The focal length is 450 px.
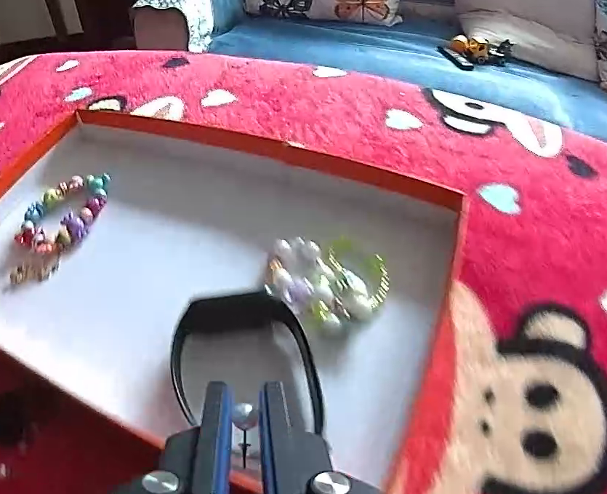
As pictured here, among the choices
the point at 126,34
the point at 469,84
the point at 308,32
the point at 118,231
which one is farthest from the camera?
the point at 126,34

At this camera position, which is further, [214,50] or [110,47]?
[110,47]

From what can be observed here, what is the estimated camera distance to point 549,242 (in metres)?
0.262

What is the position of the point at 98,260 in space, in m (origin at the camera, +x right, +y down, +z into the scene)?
(-0.123, 0.006, 0.248)

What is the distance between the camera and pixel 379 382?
0.202 m

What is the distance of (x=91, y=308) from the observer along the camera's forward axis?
0.225 metres

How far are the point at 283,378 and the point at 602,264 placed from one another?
223 mm

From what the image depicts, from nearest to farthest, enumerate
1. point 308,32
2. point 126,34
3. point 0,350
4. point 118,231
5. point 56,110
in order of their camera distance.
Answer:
point 0,350, point 118,231, point 56,110, point 308,32, point 126,34

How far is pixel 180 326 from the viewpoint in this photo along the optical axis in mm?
199

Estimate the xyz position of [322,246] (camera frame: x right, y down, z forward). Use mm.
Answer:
(11, 0, 255)

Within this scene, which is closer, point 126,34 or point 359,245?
point 359,245

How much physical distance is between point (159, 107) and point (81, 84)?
0.140 m

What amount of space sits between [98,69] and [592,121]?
1.248 metres

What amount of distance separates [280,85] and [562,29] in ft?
4.811

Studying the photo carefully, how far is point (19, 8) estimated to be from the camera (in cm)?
209.1

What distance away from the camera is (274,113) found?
1.184 ft

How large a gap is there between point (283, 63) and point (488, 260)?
0.297 meters

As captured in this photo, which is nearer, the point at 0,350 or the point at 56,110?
the point at 0,350

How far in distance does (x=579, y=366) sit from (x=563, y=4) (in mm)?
1615

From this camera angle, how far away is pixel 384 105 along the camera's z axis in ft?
1.217

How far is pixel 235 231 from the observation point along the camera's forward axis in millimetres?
264

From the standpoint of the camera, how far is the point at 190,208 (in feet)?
0.907

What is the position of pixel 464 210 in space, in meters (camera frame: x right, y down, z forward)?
(0.091, -0.021, 0.239)
